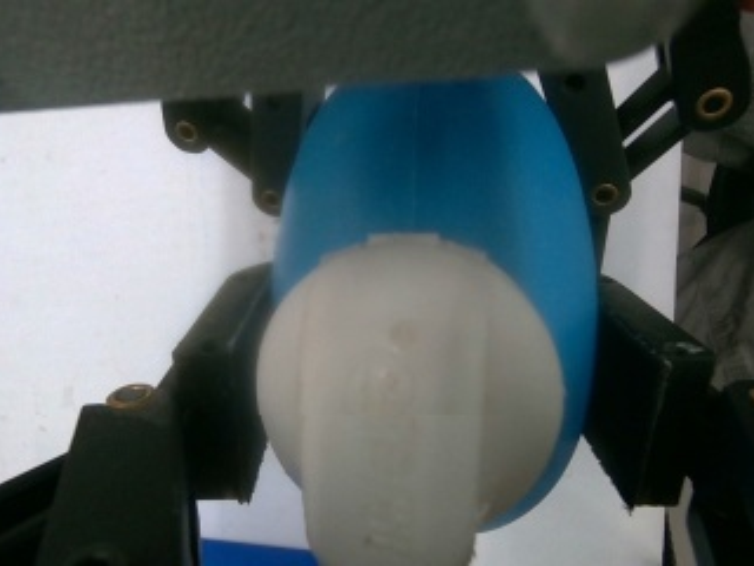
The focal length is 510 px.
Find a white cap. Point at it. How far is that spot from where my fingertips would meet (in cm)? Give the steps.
Where the fingertips would meet: at (409, 317), depth ≈ 11.4 cm
White cap: at (411, 378), depth ≈ 5.5 cm
Forward = object depth - fingertip depth = 5.5 - 11.4 = -5.9 cm
Right of the fingertips ≈ -0.5 cm
Down from the fingertips ≈ 0.3 cm
Straight-line distance = √(forward² + right² + down²) = √((-5.9)² + (-0.5)² + 0.3²) = 5.9 cm
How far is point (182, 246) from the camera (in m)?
0.347
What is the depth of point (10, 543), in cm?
6.3
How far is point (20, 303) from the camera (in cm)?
36.8
